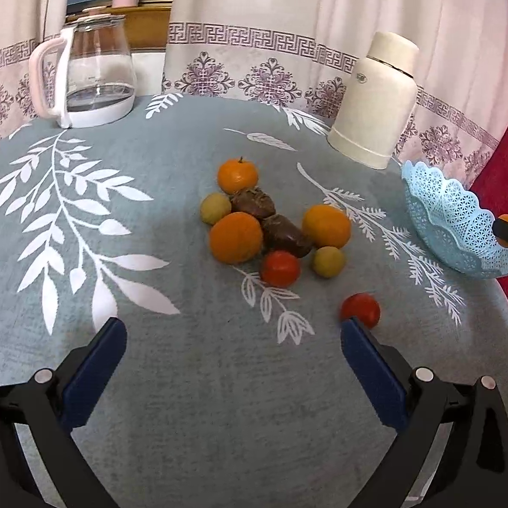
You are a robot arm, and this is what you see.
In a 1x2 grid whose cells are indexed by increasing x, which cell contains the tomato near <363, 306>, column 0 or column 1? column 1
Looking at the front of a transparency of this image, is the orange near <235, 238> on the left or right of the tomato near <363, 306>? left
